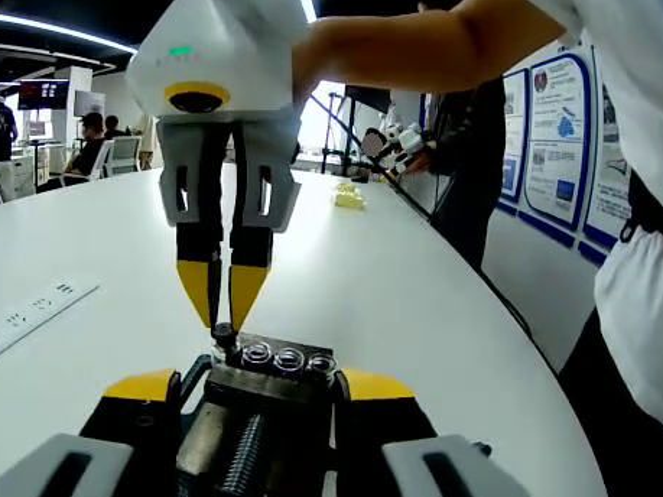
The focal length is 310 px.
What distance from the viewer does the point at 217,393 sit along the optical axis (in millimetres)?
164

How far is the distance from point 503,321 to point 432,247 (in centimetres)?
31.8

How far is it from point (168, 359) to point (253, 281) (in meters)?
0.128

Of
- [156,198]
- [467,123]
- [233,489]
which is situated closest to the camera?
[233,489]

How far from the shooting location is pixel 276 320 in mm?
319

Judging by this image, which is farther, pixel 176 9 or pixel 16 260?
pixel 16 260

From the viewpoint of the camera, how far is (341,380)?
0.103 m

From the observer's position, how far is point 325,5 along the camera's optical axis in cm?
303.2

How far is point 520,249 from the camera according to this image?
6.834ft

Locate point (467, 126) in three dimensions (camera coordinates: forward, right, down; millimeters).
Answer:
(877, 467, -385)

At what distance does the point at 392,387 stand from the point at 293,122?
5.70 inches

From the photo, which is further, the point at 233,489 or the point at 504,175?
the point at 504,175

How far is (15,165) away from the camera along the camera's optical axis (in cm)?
153.8

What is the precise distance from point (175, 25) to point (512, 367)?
1.343 feet

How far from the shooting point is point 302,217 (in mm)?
749

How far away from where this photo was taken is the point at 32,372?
141 mm

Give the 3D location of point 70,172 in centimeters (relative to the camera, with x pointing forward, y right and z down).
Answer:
(200.5, -241.4, -71.1)

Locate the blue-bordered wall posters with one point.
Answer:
[565,136]
